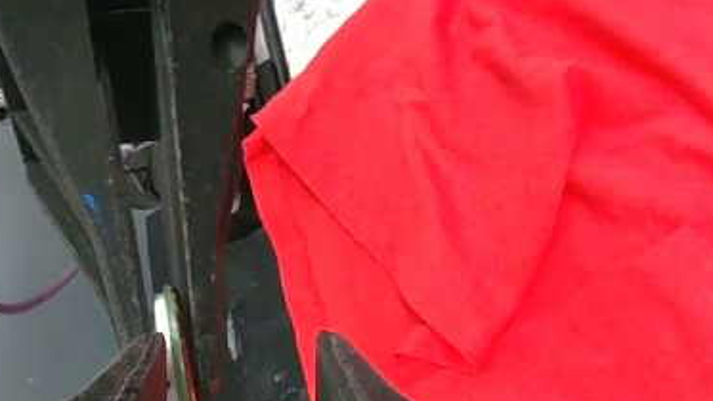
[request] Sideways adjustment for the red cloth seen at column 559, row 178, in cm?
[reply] 14.7 right
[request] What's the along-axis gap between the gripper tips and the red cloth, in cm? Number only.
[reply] 17.1
